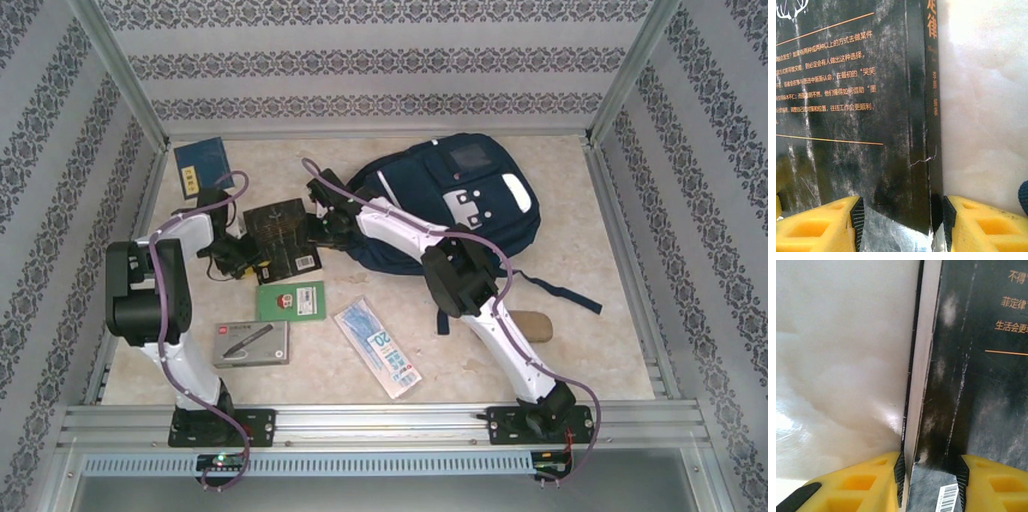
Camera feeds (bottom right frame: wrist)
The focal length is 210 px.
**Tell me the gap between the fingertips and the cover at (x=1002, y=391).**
~4.5 centimetres

